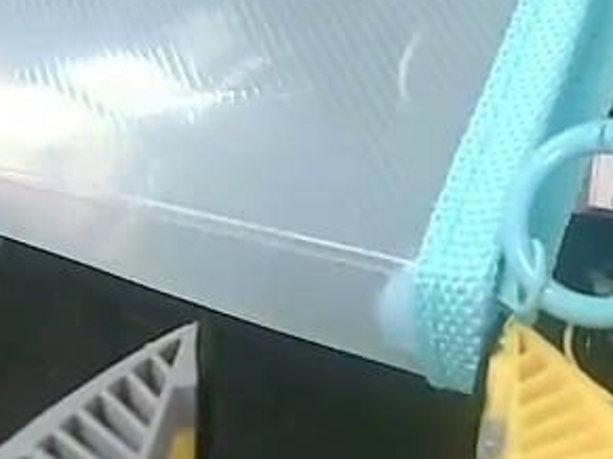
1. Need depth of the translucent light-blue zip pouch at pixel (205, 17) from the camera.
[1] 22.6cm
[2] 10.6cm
1
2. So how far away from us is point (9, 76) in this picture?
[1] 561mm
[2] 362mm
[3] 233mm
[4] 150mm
3
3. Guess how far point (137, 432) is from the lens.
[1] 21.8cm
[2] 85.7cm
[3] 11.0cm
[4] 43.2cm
3
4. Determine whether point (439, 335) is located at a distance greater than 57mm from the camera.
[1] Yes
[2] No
1
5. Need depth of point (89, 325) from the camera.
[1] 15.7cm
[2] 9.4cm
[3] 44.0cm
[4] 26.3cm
4
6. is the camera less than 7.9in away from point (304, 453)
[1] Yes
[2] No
2
